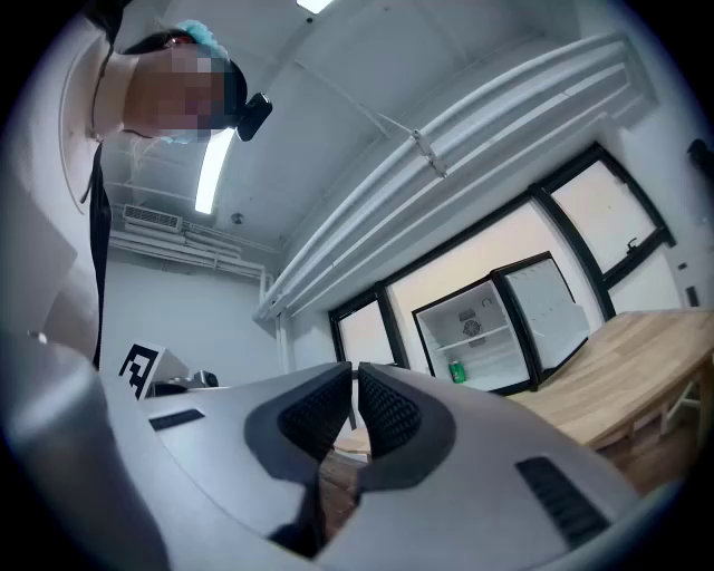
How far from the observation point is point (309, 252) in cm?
139.2

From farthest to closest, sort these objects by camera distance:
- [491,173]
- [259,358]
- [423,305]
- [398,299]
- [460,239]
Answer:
1. [259,358]
2. [398,299]
3. [423,305]
4. [460,239]
5. [491,173]

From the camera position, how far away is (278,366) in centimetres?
225.7

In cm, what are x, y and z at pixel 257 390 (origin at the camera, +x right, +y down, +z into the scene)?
(-4.4, 4.9, 6.1)

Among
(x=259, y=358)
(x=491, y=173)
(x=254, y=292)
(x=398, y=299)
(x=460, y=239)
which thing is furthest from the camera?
(x=254, y=292)

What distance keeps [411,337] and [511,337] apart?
3.060 feet

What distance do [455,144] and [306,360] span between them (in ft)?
8.665

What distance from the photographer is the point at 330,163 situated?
1778 mm

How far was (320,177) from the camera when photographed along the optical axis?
75.69 inches

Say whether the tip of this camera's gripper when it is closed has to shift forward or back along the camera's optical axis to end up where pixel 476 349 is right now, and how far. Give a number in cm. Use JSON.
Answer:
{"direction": "forward", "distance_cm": 60.8}

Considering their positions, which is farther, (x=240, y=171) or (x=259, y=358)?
(x=259, y=358)

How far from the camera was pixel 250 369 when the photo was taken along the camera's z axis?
1.953 meters

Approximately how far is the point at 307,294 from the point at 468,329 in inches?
73.39

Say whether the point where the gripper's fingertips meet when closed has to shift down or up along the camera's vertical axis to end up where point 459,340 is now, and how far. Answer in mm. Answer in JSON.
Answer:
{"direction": "down", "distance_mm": 264}

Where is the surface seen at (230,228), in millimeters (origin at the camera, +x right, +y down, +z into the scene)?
(-1990, -829, 2220)

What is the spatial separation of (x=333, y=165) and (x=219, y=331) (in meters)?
2.631

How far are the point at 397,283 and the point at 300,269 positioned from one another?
1.027m

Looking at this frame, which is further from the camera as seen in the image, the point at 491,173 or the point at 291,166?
the point at 291,166

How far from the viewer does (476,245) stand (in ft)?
3.891

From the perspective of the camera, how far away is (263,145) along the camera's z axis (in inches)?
54.84

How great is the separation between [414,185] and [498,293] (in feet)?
2.809

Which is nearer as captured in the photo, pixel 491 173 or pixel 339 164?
pixel 491 173

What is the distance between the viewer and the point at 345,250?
1.488 meters

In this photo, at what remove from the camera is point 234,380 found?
1.734m

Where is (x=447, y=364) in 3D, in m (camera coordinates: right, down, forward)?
(0.468, 0.431, 0.764)

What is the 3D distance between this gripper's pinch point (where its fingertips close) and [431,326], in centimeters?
83.7

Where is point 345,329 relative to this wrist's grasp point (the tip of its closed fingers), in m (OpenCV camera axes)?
(-0.149, 0.563, 1.980)
